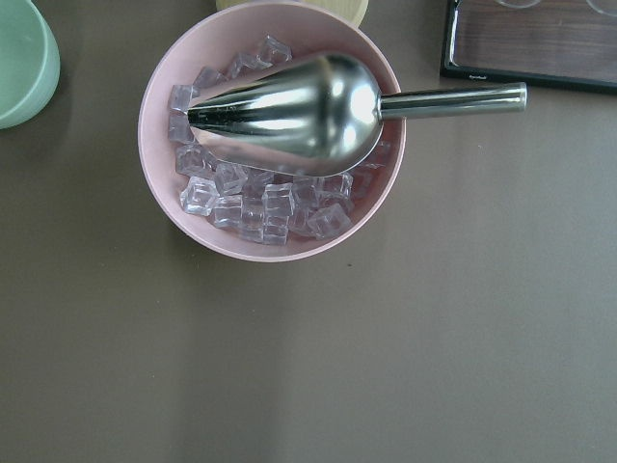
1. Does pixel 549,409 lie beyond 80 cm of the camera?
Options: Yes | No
No
